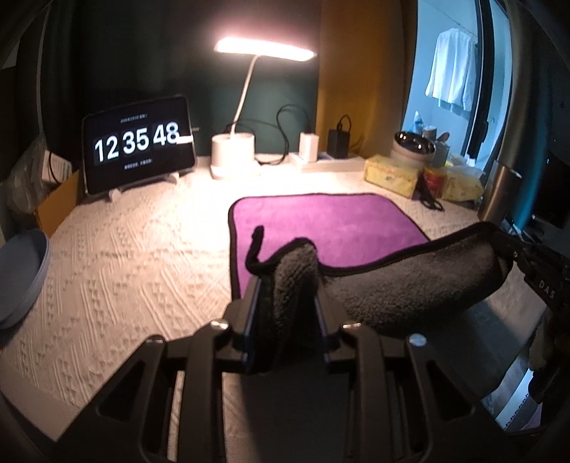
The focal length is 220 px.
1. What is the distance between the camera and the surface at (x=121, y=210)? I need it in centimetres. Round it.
roughly 30 centimetres
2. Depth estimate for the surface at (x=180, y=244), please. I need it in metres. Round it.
roughly 0.25 metres
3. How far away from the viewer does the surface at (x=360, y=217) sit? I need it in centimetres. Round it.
roughly 33 centimetres
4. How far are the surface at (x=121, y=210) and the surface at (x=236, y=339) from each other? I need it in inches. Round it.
roughly 14 inches
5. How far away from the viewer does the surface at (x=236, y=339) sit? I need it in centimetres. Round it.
roughly 7 centimetres
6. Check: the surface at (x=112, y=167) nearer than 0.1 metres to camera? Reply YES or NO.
NO
